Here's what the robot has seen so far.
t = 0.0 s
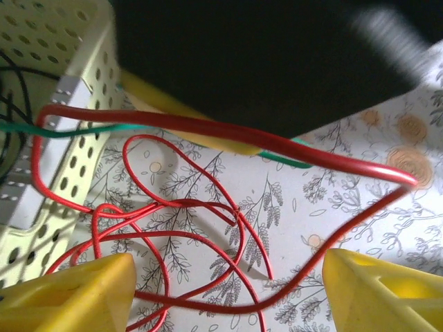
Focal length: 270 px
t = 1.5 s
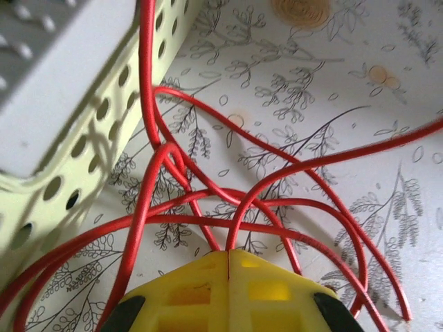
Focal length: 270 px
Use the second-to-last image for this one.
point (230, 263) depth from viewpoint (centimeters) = 17
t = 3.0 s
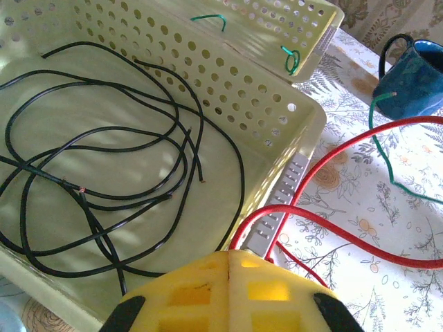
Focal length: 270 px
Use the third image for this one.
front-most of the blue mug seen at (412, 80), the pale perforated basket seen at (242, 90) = pale perforated basket
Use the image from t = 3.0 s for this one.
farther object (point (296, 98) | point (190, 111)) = point (190, 111)
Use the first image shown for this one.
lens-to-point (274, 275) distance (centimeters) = 19
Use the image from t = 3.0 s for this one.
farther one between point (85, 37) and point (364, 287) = point (85, 37)
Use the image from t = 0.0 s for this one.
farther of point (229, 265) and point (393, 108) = point (393, 108)
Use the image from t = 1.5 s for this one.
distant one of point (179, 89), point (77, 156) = point (179, 89)
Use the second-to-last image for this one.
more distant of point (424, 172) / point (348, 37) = point (348, 37)
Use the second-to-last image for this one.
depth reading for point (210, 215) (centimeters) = 12
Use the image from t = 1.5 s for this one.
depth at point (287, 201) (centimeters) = 12
